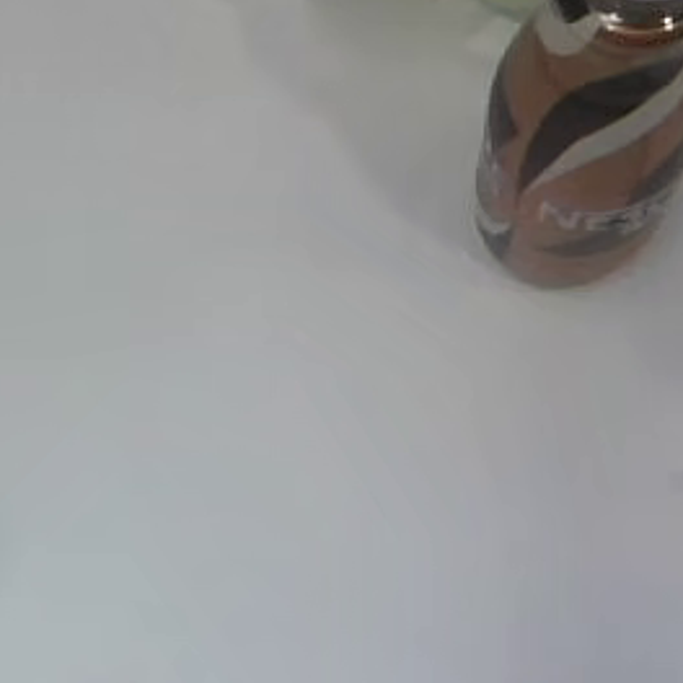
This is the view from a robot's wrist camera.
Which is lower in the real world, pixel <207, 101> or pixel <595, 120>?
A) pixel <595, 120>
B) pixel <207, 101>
B
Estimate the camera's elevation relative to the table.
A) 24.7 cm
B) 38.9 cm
B
